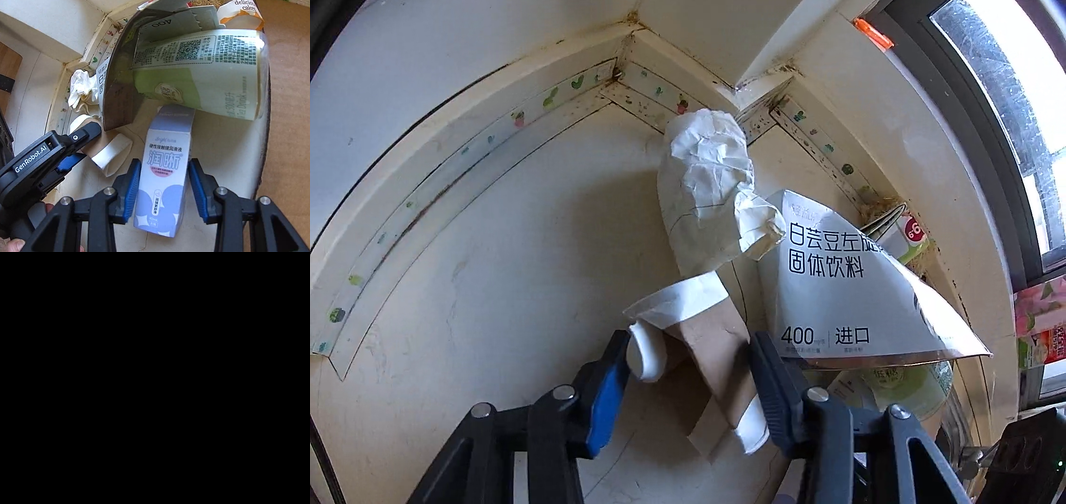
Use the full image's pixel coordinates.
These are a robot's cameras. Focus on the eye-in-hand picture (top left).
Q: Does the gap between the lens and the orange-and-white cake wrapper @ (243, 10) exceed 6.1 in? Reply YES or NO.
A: NO.
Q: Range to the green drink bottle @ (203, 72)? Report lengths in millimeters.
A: It's about 86 mm away.
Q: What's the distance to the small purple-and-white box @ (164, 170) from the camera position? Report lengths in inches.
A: It's 4.1 in away.
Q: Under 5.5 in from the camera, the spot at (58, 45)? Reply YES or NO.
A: NO.
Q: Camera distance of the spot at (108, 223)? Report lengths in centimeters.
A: About 6.0 cm from the camera.
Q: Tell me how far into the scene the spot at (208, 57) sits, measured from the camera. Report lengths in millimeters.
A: The spot at (208, 57) sits about 81 mm away.
